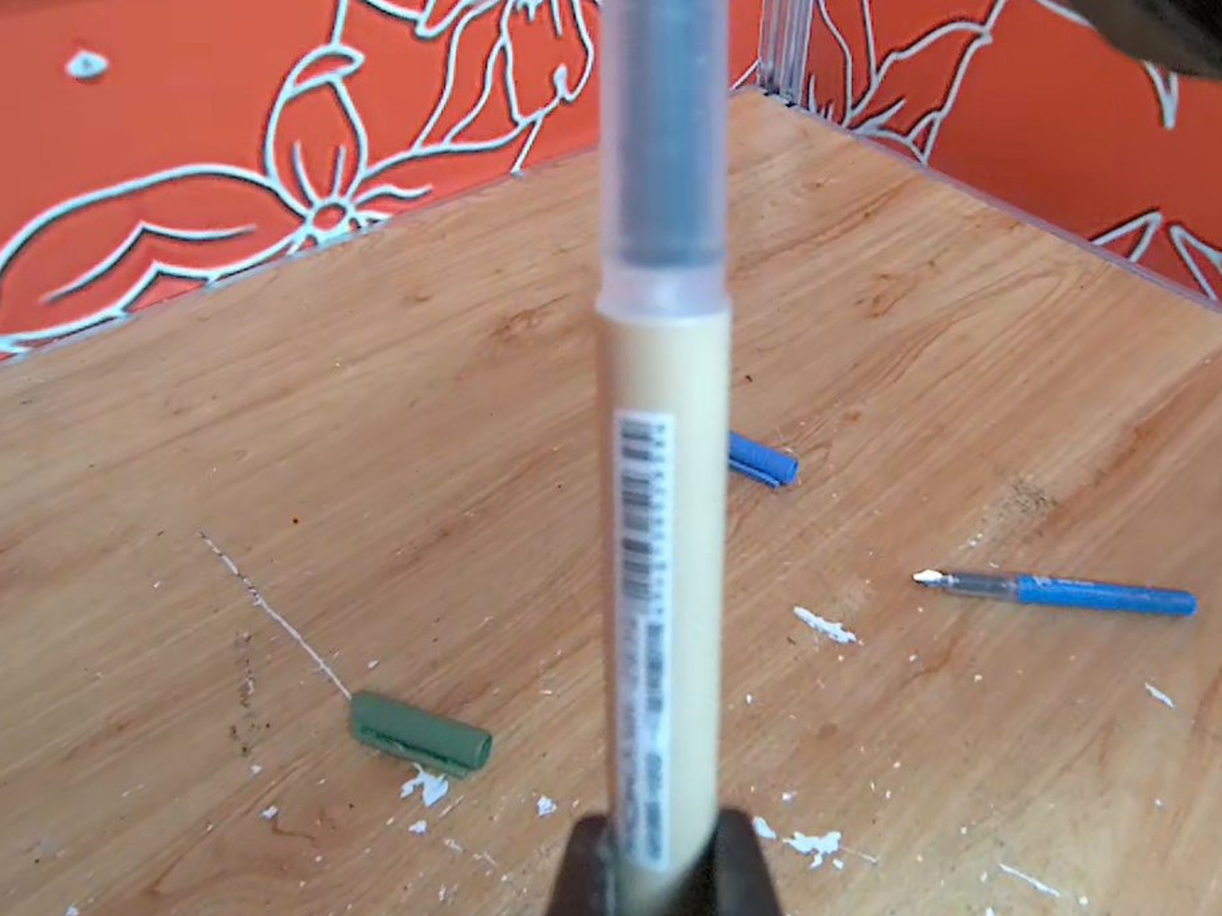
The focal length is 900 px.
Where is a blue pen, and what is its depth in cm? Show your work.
Pixel: (985, 585)
Opposite edges: (913, 579), (1197, 604)
Size in the image = √((1197 − 913)² + (604 − 579)²) = 285 px
Actual size ≈ 12.4 cm
Distance from the camera = focal length × actual size / size in the image = 900 × 12.4 / 285 = 39.2 cm
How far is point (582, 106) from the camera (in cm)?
76.8
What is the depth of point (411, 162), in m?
0.679
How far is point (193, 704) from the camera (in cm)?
36.5
